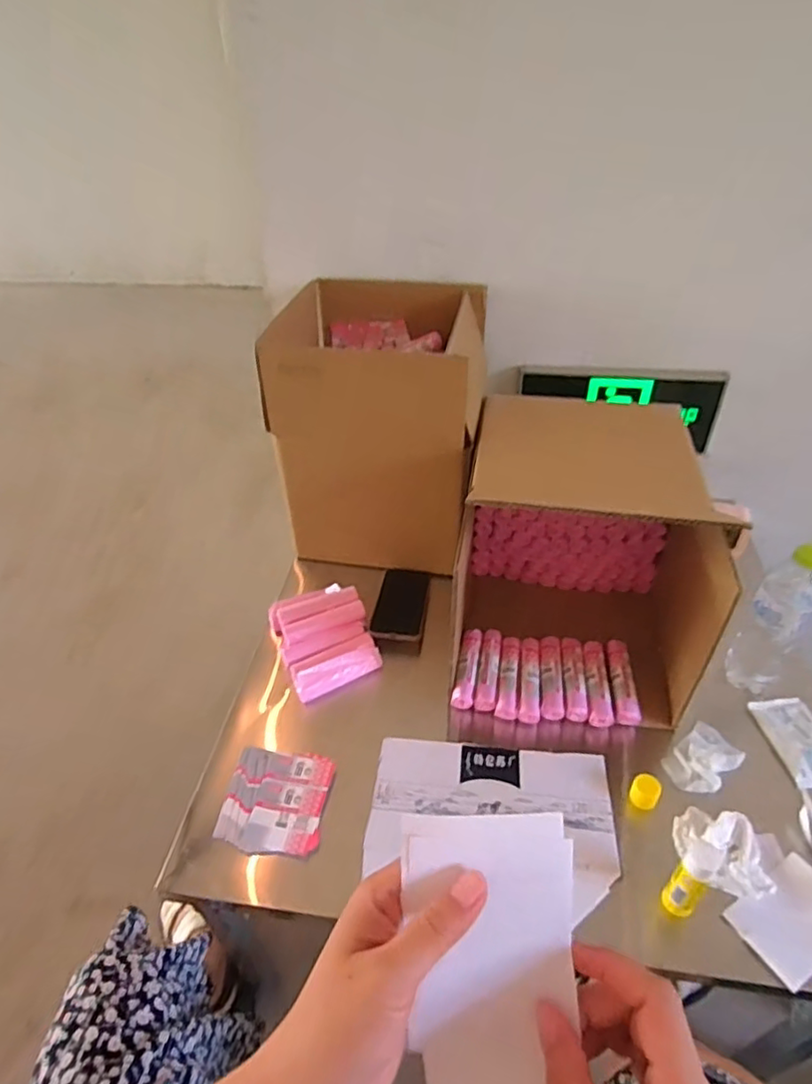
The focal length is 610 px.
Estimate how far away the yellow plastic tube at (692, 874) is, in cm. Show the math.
Opposite edges: (712, 846), (669, 916)
Physical size ≈ 8.1 cm
Size in pixels = √((712 - 669)² + (916 - 846)²) = 82 px
Distance = focal length · physical size / size in pixels = 610 · 8.1 / 82 = 60.3 cm
